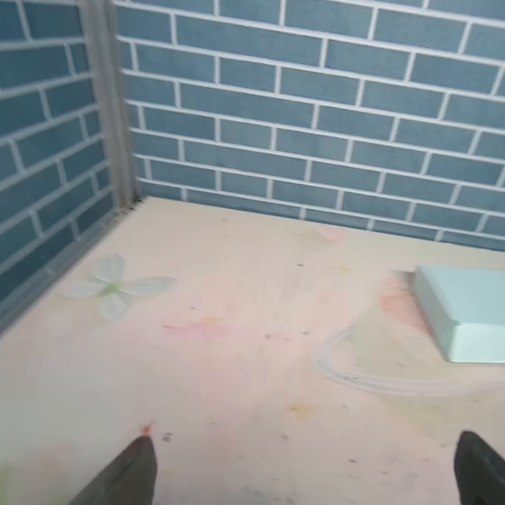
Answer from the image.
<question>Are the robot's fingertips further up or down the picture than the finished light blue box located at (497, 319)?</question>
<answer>down</answer>
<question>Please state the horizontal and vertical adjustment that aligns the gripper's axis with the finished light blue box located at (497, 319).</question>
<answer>21.2 cm to the right and 13.8 cm down</answer>
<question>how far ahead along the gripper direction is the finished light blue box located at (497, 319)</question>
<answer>23.3 cm</answer>
